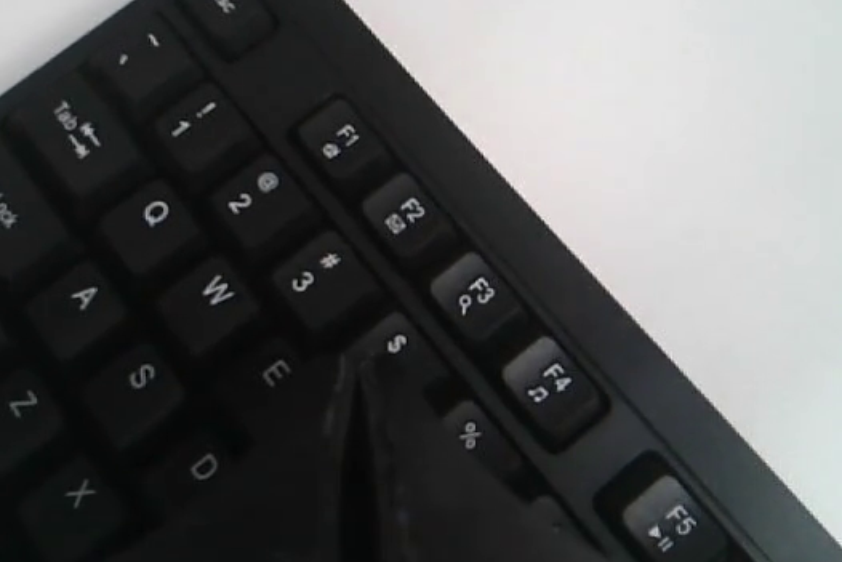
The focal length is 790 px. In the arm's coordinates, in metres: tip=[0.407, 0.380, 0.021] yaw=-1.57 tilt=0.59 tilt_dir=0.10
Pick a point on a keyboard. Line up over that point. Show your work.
Keyboard: pixel (223, 194)
Going straight down, the gripper lands at: (356, 449)
Gap right in the image ≈ -0.026 m
Gap up in the image ≈ 0.045 m
Image right, in the arm's axes = (cos(yaw), sin(yaw)) = (cos(-1.57), sin(-1.57)) = (0.001, -1.000)
Image up, in the arm's axes = (-sin(yaw), cos(yaw)) = (1.000, 0.001)
Move = gap right × image right + gap up × image up = -0.026 × (0.001, -1.000) + 0.045 × (1.000, 0.001) = (0.045, 0.026) m
New position = tip + move = (0.407, 0.380) + (0.045, 0.026) = (0.452, 0.406) m
Distance to move = √(0.045² + 0.026²) = 0.052 m
Lined up before moving (within 0.02 m)? 0.052 ≥ 0.02, so no
